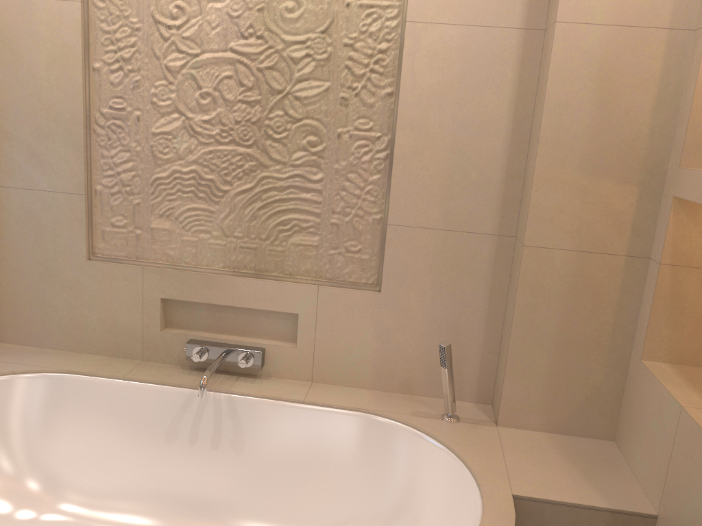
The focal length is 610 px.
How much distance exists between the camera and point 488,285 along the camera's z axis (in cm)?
203

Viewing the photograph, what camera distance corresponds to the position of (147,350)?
2.25 metres

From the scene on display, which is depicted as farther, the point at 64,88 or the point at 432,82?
the point at 64,88

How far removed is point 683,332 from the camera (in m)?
1.76

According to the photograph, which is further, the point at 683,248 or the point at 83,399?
the point at 83,399

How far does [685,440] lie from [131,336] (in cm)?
180

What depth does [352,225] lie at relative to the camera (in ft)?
6.80

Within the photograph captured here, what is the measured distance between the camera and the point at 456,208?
6.53 ft

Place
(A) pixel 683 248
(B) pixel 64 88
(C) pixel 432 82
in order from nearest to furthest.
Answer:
1. (A) pixel 683 248
2. (C) pixel 432 82
3. (B) pixel 64 88

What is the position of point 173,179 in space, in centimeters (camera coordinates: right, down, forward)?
(-62, -29, 212)

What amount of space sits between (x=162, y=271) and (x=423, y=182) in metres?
0.97

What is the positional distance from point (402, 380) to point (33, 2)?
178 cm

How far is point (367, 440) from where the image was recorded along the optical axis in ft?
6.56

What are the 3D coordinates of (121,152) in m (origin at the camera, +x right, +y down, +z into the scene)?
(-0.80, -0.39, 2.12)

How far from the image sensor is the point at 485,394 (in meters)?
2.12

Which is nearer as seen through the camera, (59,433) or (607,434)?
(607,434)

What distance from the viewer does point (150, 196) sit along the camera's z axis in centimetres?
214

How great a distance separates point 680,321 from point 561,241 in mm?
401

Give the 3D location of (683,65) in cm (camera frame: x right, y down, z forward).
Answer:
(92, -55, 168)

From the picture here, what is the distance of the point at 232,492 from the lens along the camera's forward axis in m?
2.01

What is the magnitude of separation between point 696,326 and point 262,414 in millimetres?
1366

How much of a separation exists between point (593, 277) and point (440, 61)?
81 cm

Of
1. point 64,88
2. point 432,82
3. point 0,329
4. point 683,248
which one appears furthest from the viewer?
point 0,329
